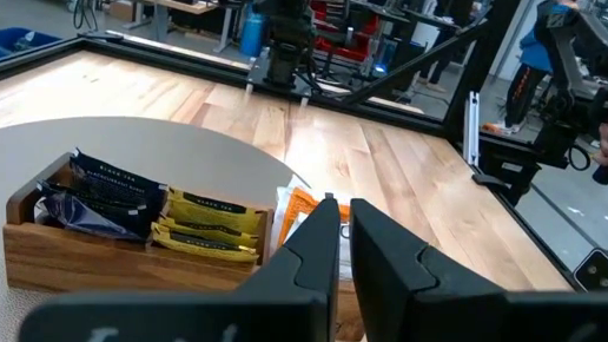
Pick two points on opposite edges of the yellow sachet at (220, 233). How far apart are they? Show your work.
True span ≈ 6.6 cm
Edges: (158, 221), (257, 241)
Span in pixels = √((257 - 158)² + (241 - 221)²) = 101 px
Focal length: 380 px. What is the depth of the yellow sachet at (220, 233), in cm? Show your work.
Distance from the camera = focal length × true span / span in pixels = 380 × 6.6 / 101 = 24.8 cm
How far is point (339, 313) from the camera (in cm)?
25.8
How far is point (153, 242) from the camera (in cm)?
24.2
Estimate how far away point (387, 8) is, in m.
4.135
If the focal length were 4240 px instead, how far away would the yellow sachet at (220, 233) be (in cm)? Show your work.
Distance from the camera = focal length × true span / span in pixels = 4240 × 6.6 / 101 = 277.1 cm
